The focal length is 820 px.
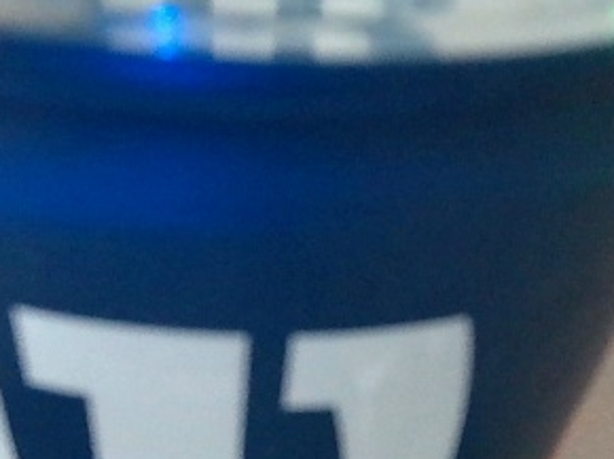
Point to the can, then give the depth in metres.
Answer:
(187, 360), 0.051 metres

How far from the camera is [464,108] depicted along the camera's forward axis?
7.8cm

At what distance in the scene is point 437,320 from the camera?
62 mm

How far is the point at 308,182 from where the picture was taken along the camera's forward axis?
5.6cm

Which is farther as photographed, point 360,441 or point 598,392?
point 598,392

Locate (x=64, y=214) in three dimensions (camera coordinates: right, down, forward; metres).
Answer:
(-0.015, -0.001, 0.051)

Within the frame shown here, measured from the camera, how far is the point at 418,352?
0.060 metres

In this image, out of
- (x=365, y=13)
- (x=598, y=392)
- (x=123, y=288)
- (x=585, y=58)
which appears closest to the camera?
(x=123, y=288)

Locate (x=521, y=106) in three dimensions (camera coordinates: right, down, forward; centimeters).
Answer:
(2.2, -1.2, 8.7)

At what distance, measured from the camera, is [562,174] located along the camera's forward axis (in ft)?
0.300

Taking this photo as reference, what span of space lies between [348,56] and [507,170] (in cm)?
2.0

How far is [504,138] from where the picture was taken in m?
0.082

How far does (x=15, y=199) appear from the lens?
0.051 m

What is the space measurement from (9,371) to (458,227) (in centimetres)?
3.5

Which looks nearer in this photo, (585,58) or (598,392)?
(585,58)

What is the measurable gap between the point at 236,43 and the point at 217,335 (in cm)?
2.3

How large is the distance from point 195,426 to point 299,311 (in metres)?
0.010

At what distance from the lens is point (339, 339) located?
55mm
